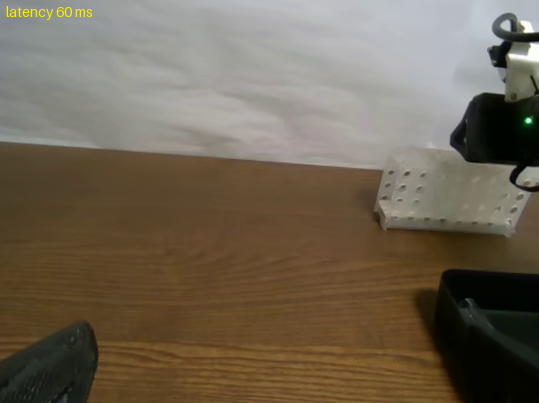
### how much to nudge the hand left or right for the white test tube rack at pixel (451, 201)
My estimate is 8.3 inches right.

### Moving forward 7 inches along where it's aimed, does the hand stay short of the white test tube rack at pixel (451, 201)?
Yes

